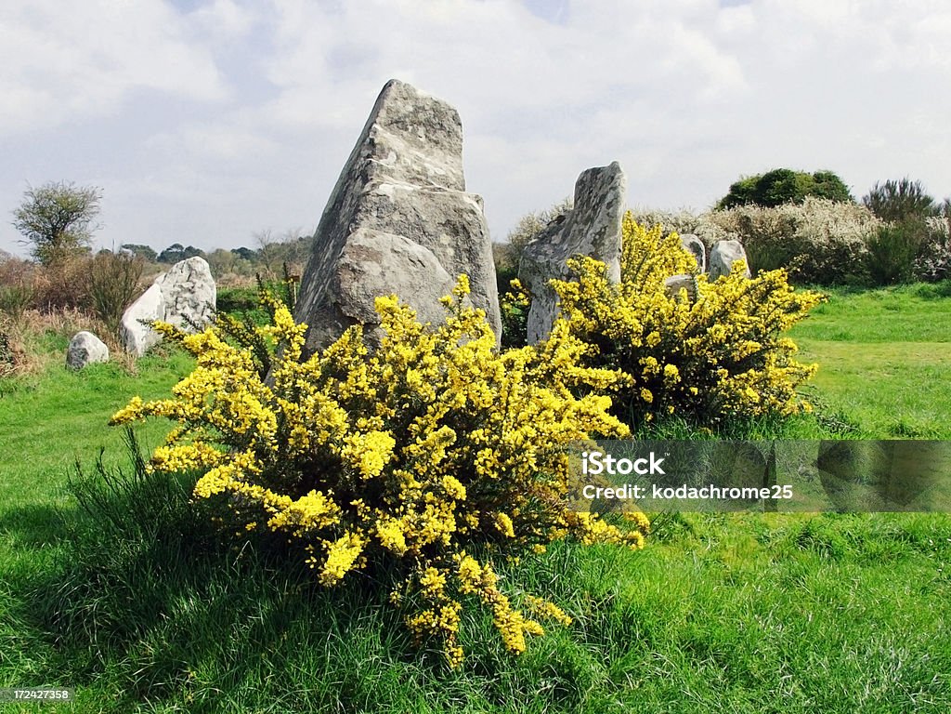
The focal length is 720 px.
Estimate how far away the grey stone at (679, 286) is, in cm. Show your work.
Edges: (665, 288), (696, 288)
True size ≈ 30.8 cm
Size in pixels = 696 − 665 = 31 px
Depth = focal length × true size ÷ size in pixels = 720 × 30.8 ÷ 31 = 715.4 cm
